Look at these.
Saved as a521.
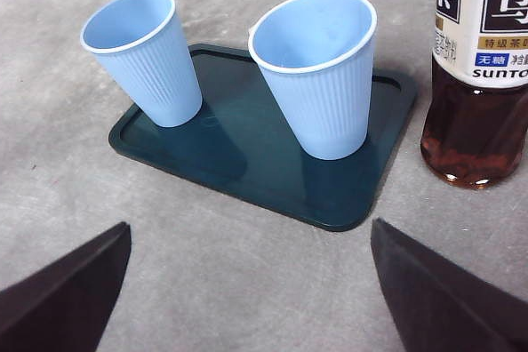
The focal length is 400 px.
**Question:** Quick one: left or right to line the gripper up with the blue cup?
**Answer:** left

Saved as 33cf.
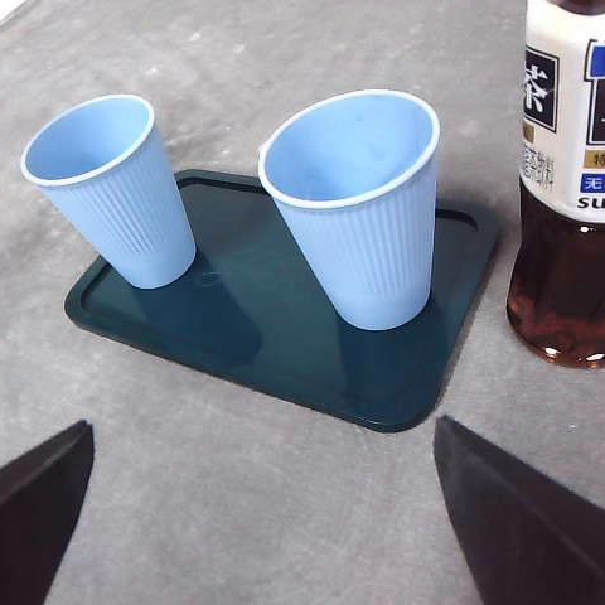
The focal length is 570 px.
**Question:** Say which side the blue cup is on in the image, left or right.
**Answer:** left

